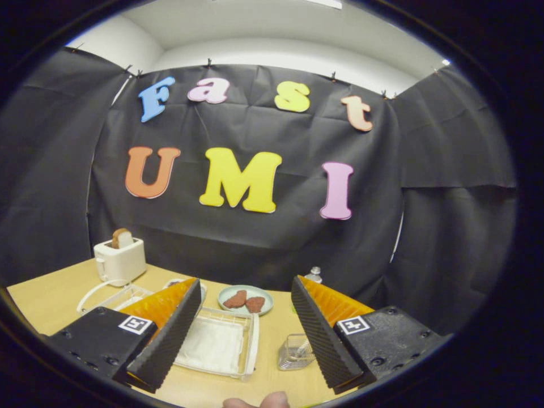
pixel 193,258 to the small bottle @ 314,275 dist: 571mm
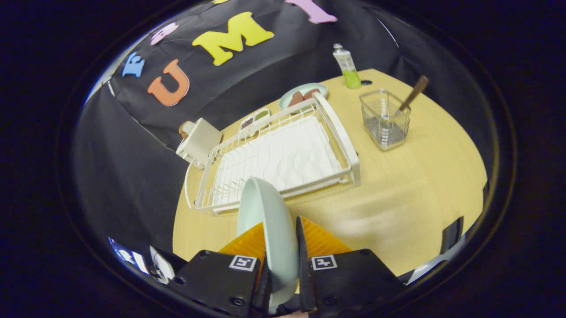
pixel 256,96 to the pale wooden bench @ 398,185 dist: 774mm
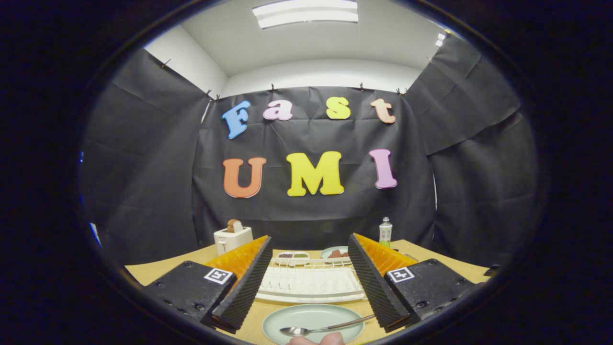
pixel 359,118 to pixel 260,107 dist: 782mm
